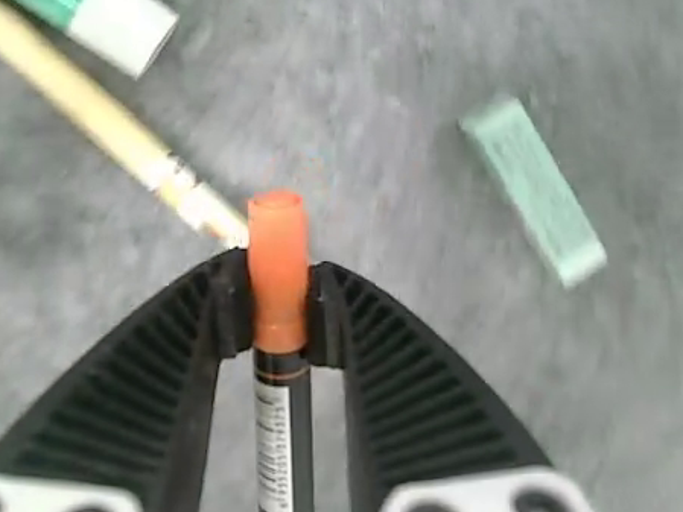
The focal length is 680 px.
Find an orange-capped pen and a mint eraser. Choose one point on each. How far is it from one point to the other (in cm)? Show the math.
Orange-capped pen: pixel (277, 246), depth: about 12.1 cm
Mint eraser: pixel (531, 189), depth: about 21.6 cm
Difference in the image plane: about 7.3 cm
Depth difference = 21.6 - 12.1 = 9.5 cm
Straight-line distance = sqrt(difference in the image plane^2 + depth difference^2) = sqrt(7.3^2 + 9.5^2) = 12.0 cm
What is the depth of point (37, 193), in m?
0.201
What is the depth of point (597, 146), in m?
0.219
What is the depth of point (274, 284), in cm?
12.3
